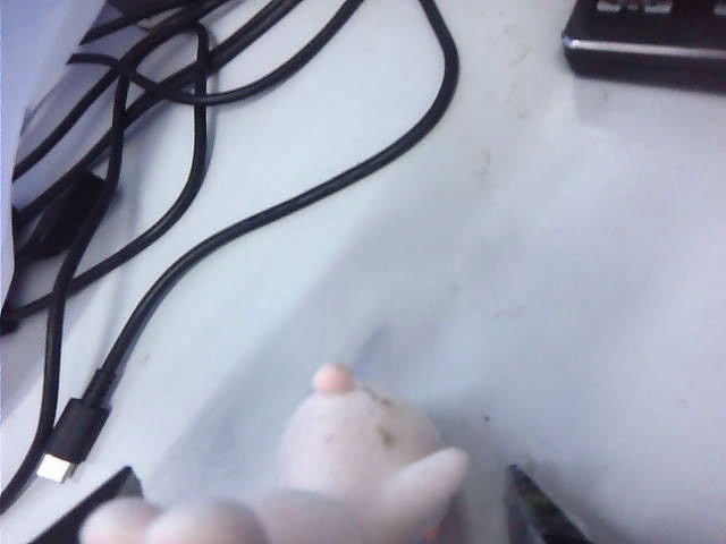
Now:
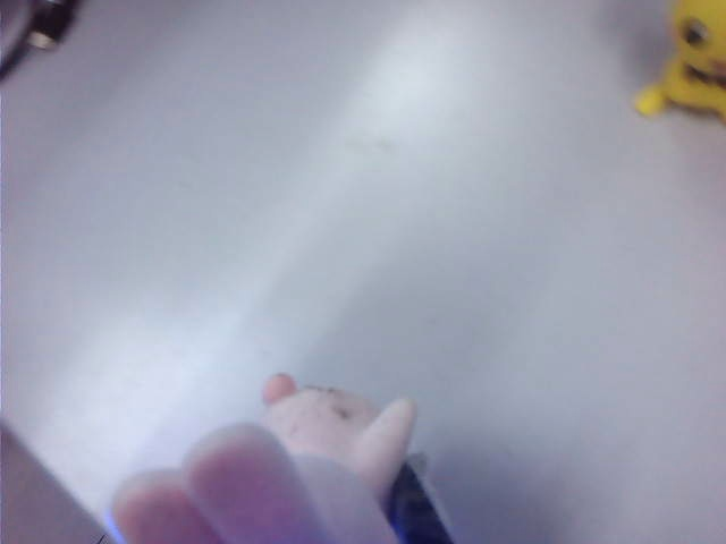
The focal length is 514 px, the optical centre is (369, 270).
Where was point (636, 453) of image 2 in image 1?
out of view
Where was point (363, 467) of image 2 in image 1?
moved
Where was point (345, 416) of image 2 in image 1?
moved
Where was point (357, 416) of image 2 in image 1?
moved
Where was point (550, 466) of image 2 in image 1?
out of view
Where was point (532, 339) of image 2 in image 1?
out of view
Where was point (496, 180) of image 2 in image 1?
out of view
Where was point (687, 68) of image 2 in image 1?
out of view
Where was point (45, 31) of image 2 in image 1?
[65, 448]
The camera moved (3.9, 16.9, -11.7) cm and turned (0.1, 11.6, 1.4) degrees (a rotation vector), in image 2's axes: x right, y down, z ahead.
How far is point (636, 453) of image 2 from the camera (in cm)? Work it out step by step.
Match in image 1: out of view, so can't triangulate
Depth ~ 13.0 cm
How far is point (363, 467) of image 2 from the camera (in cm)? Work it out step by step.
Match in image 1: it moved, so can't triangulate
Depth ~ 9.0 cm
